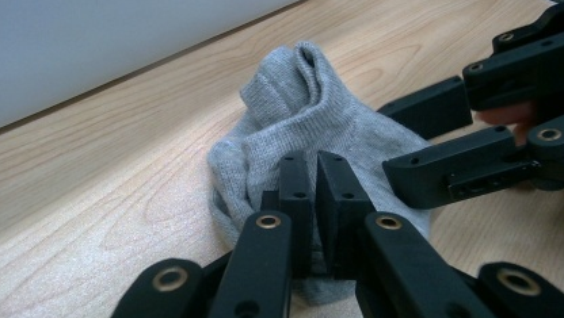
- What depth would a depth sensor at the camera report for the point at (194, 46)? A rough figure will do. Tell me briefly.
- Approximately 17 centimeters.
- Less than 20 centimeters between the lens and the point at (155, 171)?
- Yes
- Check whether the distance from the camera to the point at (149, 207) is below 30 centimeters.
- Yes
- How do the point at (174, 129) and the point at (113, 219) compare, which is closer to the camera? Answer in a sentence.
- The point at (113, 219) is closest.
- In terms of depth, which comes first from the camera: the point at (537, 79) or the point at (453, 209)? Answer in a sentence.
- The closer one is the point at (537, 79).
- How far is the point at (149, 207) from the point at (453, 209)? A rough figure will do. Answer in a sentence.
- It's about 13 centimeters.
